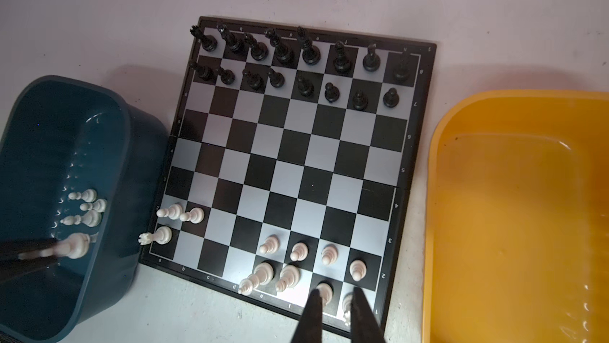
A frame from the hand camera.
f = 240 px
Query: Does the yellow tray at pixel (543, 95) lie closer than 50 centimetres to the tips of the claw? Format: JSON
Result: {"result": true}
